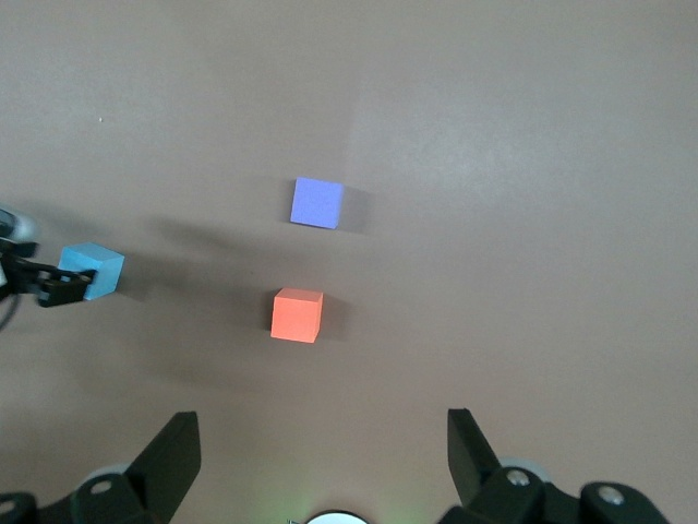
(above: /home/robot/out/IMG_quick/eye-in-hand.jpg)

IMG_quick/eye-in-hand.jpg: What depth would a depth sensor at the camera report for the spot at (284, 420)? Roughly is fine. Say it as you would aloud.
six hundred eighty-nine millimetres
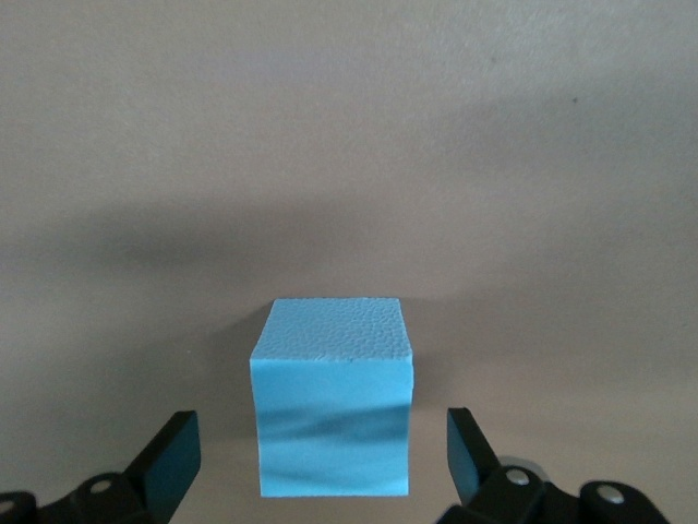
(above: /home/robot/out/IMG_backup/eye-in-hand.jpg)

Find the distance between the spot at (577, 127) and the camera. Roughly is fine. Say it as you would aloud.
one hundred eighty millimetres
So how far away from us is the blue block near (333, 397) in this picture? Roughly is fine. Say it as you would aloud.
one hundred forty-three millimetres
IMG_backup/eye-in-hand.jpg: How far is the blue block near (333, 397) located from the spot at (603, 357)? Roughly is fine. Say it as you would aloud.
one hundred fifty-one millimetres
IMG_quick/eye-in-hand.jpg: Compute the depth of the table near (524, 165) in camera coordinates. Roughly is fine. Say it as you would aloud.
five hundred ninety-eight millimetres
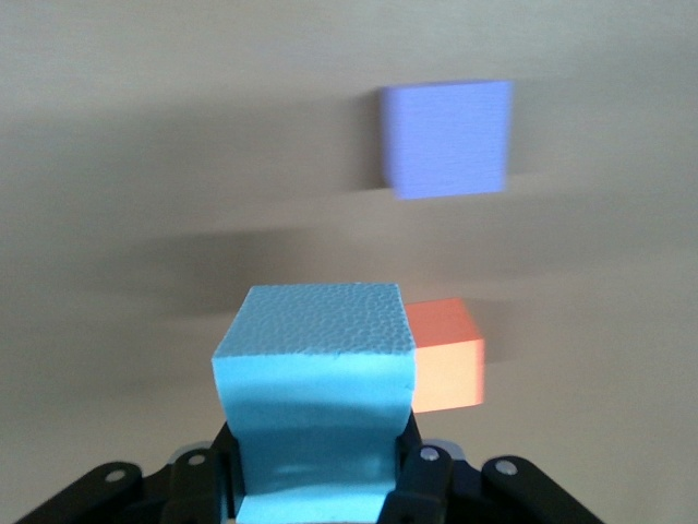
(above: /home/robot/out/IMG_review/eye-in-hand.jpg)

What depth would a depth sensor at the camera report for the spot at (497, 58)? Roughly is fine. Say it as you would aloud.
two hundred seventy millimetres
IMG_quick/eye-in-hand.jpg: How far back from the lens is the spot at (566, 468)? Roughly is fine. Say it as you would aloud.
six hundred seventy-one millimetres
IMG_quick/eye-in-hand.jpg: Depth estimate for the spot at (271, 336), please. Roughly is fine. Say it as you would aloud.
six hundred sixty-five millimetres
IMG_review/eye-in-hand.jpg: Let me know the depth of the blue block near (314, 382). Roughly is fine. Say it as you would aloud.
one hundred twenty-six millimetres
